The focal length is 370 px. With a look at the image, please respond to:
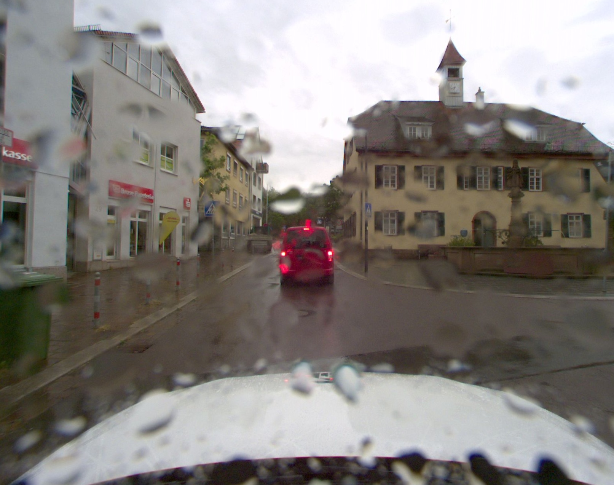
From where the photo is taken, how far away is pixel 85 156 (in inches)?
596

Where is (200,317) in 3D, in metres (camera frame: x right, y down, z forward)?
(-3.38, 2.39, 12.17)

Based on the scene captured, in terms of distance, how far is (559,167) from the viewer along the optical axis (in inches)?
942

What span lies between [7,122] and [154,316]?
15.6 feet

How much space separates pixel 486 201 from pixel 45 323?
2496 cm

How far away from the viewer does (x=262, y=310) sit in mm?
7806

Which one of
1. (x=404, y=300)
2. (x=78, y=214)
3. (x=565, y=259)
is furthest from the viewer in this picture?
(x=78, y=214)

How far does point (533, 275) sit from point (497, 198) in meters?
13.7

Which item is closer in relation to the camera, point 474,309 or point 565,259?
point 474,309

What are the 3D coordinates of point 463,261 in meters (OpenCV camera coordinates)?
(6.31, 0.76, 14.49)

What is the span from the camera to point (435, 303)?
26.6 ft

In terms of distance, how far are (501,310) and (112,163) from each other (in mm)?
15824

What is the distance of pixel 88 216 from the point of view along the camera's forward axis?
49.3ft

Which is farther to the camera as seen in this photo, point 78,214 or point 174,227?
point 174,227

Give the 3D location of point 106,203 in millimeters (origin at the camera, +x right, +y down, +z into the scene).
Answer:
(-8358, -1622, 15860)

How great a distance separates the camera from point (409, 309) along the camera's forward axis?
24.8 feet

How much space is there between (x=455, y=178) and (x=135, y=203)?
19268mm

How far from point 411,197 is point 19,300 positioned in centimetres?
2265

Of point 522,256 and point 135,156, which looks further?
point 135,156

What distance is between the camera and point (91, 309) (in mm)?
6228

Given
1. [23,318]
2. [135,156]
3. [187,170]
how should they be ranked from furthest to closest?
[187,170] → [135,156] → [23,318]

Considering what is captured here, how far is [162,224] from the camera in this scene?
18.9m

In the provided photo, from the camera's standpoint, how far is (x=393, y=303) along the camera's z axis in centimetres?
820
